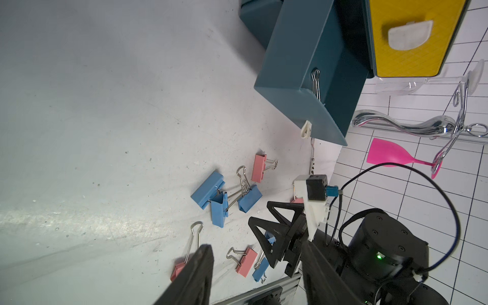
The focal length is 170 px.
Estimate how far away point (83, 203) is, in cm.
16.2
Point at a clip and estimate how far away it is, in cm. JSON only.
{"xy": [207, 191], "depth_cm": 25.1}
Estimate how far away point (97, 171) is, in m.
0.164
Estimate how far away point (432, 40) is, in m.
0.187
